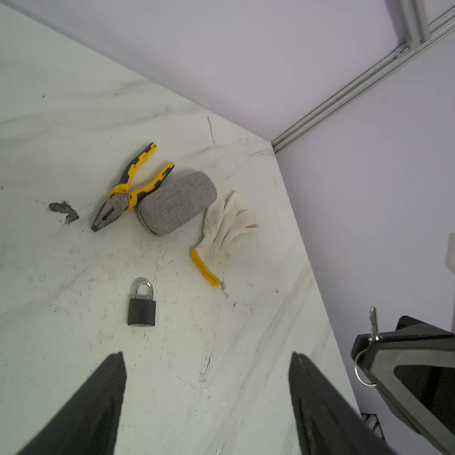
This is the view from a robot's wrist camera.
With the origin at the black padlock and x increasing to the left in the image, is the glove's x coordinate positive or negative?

negative

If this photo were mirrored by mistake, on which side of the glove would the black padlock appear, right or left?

right

